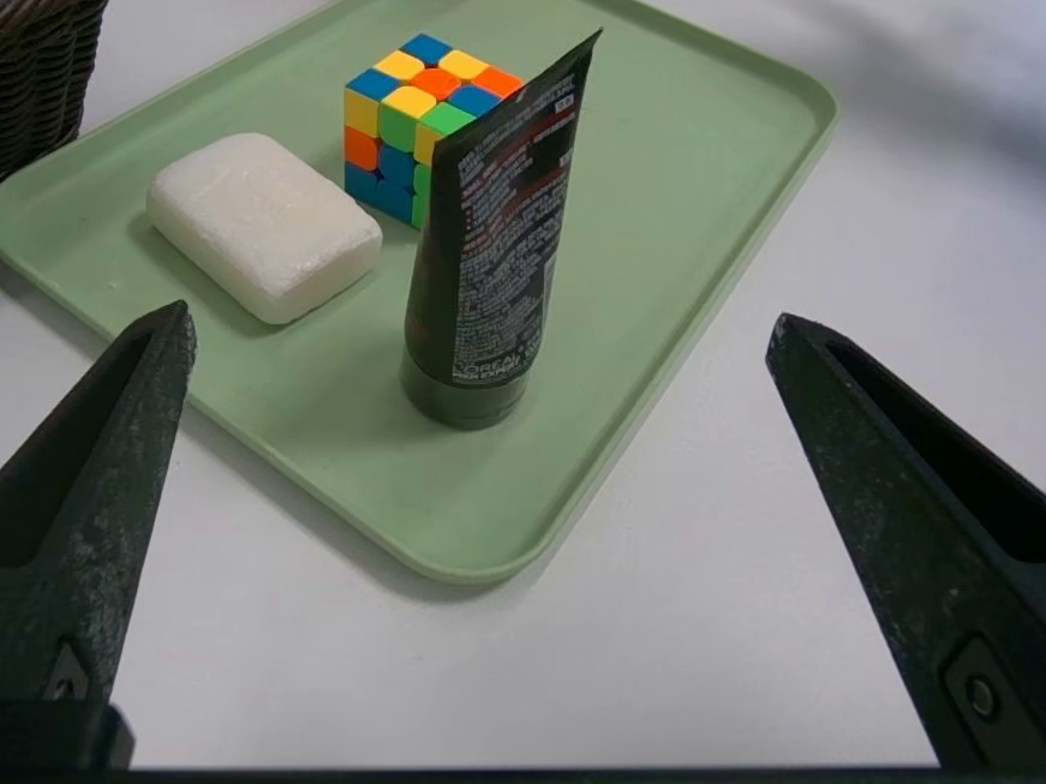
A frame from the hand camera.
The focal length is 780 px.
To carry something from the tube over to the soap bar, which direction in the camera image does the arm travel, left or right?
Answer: Left
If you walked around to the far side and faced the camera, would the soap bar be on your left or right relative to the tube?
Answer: Right
